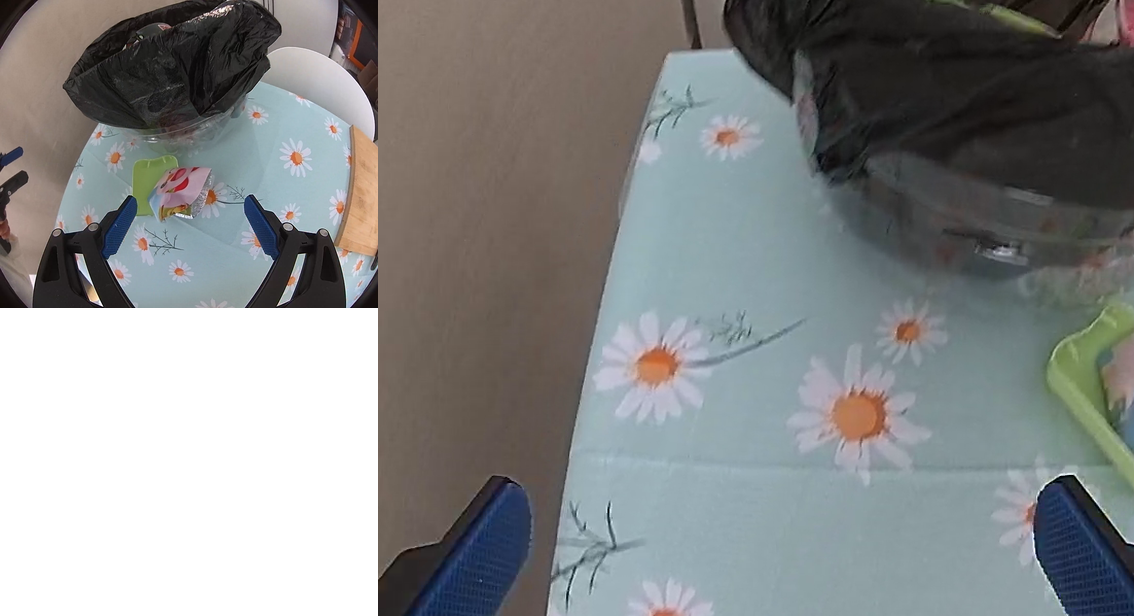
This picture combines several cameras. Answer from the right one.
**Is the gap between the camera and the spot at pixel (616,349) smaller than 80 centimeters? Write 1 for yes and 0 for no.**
1

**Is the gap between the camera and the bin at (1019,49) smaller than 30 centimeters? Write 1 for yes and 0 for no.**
1

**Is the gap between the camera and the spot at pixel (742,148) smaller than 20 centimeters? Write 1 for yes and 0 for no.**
0

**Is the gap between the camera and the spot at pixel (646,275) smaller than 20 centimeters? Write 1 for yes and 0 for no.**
0

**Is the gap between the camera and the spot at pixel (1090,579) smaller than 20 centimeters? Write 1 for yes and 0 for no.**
1

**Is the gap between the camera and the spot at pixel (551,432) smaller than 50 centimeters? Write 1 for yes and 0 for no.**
0

